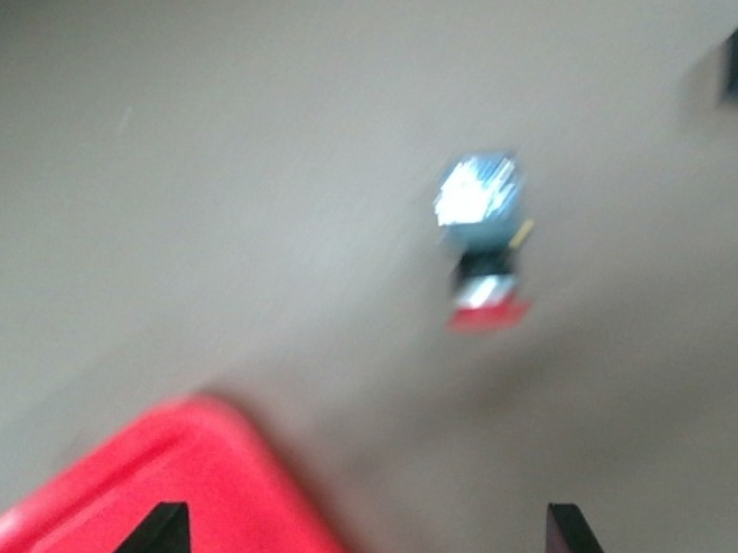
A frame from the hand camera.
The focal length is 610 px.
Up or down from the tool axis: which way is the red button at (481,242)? up
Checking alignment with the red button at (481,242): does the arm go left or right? right
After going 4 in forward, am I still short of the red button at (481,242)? yes
